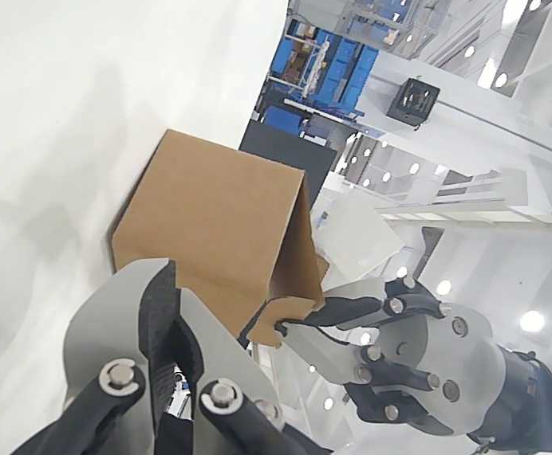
the spot at pixel (x=68, y=33) distance from viewpoint = 4.0 inches.
distance the spot at pixel (x=68, y=33) to the spot at pixel (x=14, y=298) = 3.2 inches.
the spot at pixel (x=14, y=298) range from camera = 4.3 inches.
the spot at pixel (x=65, y=145) distance from the spot at pixel (x=116, y=41) = 1.6 inches.
